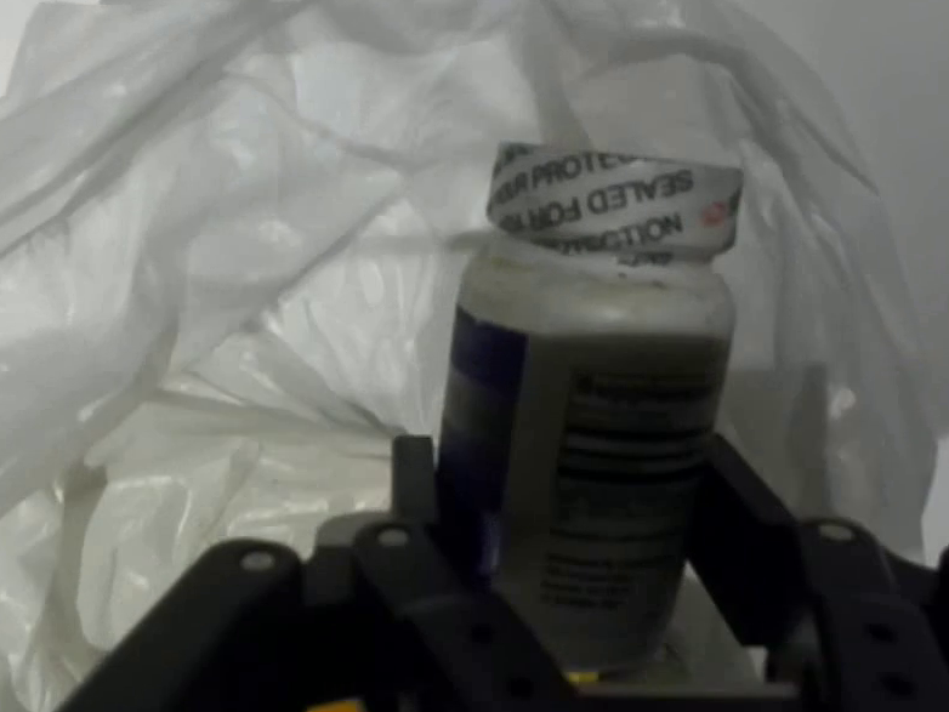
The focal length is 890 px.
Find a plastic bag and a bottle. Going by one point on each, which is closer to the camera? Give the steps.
Plastic bag: pixel (84, 369), depth ≈ 20.2 cm
Bottle: pixel (596, 305), depth ≈ 12.9 cm
Compare the depths: 12.9 < 20.2
Answer: bottle
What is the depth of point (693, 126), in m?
0.176
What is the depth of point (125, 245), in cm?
19.7
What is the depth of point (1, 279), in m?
0.198
